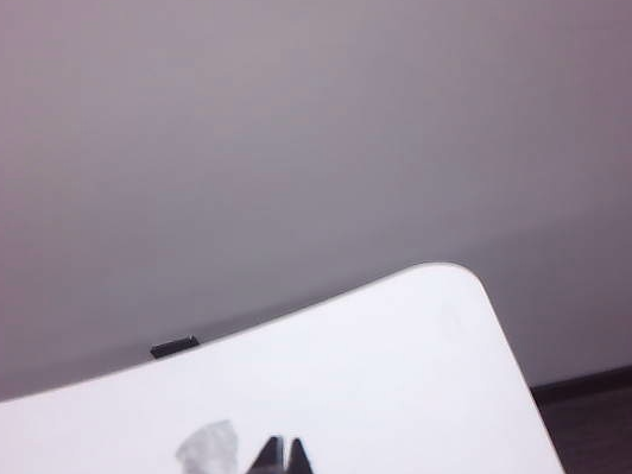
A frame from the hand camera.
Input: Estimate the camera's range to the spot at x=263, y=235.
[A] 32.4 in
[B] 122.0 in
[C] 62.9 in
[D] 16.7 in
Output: A
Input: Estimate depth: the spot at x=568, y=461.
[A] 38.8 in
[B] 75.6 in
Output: A
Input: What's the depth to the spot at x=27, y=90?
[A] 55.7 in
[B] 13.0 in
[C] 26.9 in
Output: C
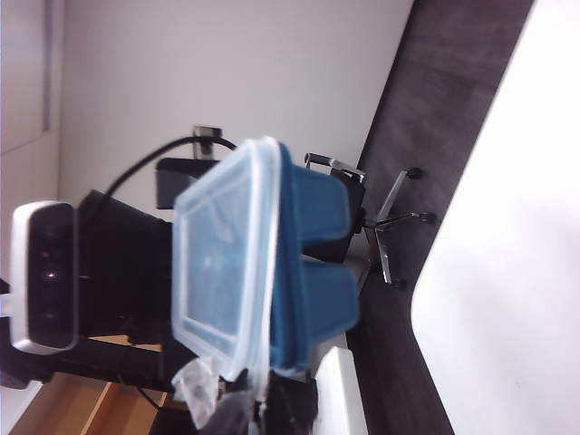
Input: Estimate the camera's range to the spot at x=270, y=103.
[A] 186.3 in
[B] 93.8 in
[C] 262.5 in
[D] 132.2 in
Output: D
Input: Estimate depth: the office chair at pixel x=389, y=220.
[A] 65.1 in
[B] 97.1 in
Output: B
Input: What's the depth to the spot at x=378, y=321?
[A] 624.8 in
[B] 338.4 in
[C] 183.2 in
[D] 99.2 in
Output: D
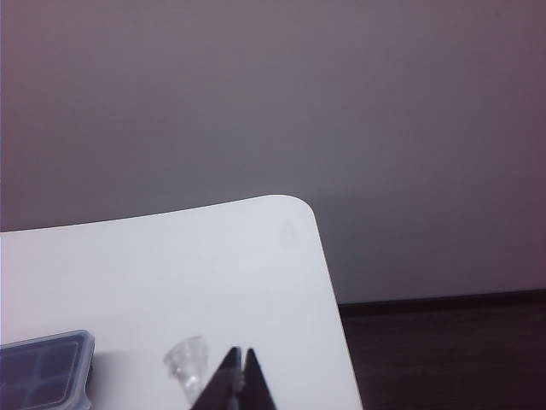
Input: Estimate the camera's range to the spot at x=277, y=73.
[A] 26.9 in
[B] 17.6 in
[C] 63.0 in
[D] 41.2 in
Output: A
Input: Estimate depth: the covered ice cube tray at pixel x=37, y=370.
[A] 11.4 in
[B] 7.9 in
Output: A
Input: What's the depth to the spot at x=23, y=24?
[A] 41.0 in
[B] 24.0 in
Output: B
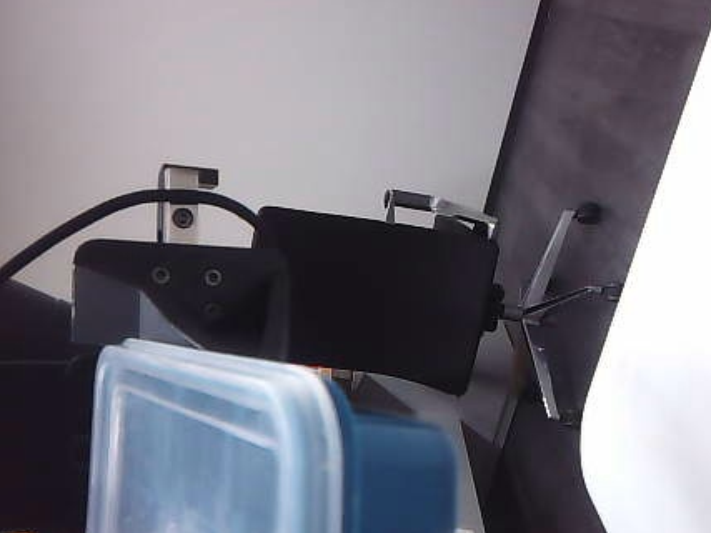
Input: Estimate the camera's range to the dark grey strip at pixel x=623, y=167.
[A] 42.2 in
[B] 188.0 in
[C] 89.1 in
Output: C
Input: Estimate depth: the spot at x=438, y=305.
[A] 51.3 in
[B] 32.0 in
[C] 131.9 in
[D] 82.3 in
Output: D
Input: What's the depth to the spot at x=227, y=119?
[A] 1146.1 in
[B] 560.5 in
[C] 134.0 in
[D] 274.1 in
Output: C
